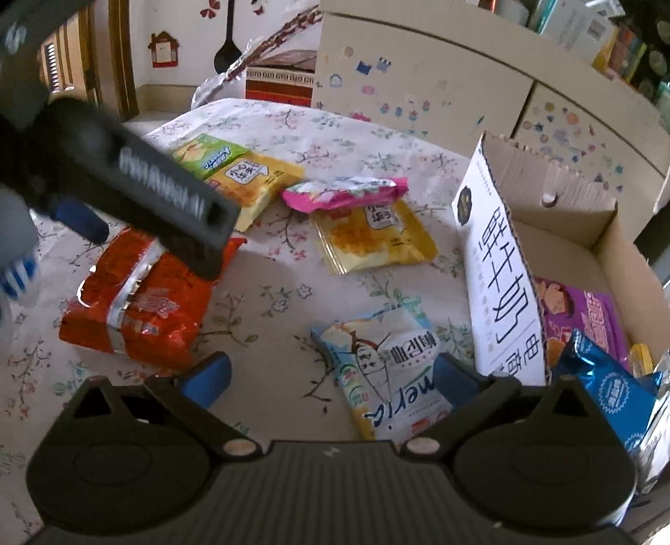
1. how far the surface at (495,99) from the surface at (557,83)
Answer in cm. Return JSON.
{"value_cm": 8}
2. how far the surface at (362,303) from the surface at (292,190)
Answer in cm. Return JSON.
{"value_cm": 10}
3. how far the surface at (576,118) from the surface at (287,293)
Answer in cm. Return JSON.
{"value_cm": 37}
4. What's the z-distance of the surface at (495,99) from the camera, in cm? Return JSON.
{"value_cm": 28}
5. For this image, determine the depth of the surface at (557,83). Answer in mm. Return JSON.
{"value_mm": 226}
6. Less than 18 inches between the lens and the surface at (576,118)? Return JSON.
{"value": true}
